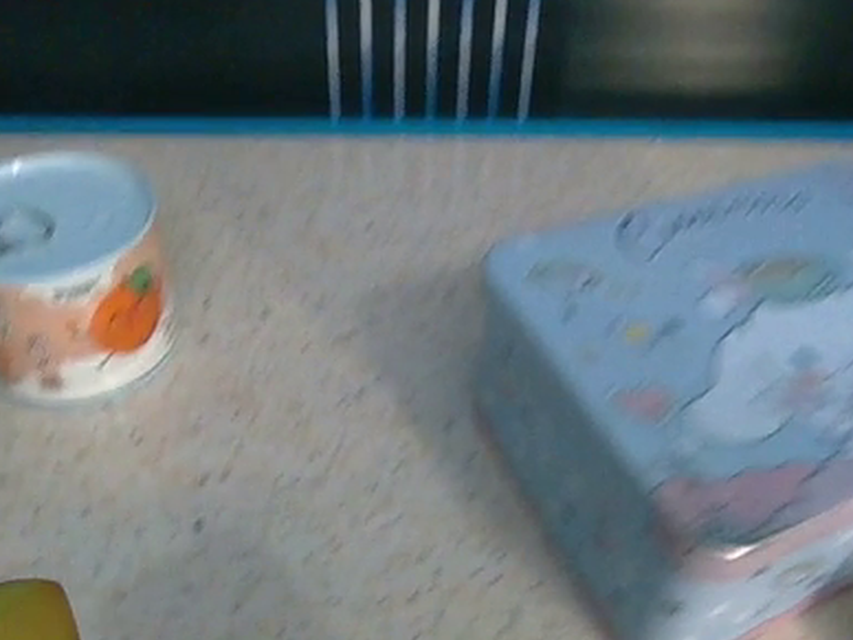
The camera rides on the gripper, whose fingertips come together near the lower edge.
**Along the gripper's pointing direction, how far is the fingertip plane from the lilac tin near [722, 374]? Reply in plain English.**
Estimated 14.8 centimeters.

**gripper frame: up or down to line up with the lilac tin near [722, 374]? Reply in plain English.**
You'd move down.

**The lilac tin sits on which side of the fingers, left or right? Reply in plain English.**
Right, that's it.

